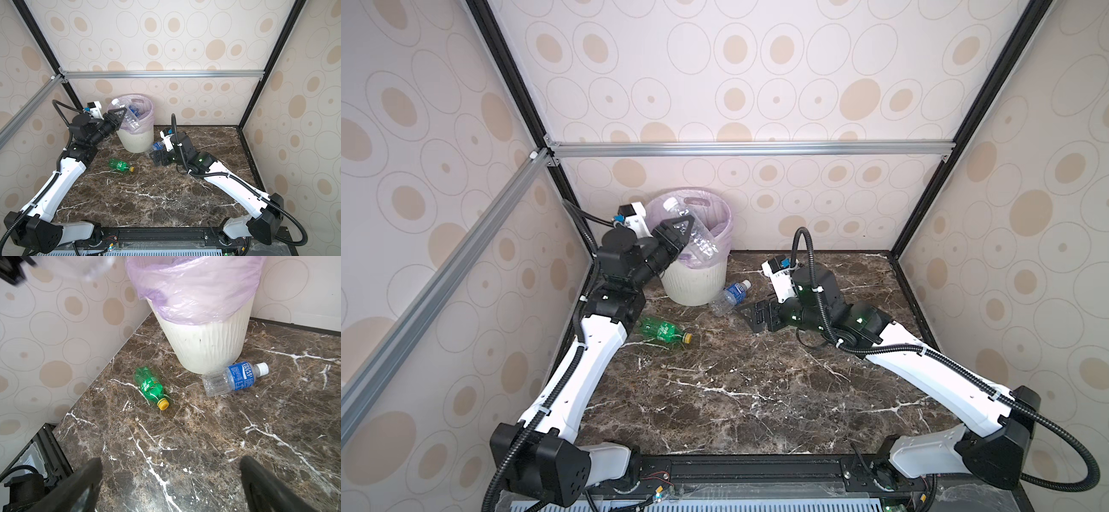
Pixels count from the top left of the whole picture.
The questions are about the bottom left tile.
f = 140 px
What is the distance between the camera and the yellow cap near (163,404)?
About 15.9 in.
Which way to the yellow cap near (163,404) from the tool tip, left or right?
Left.
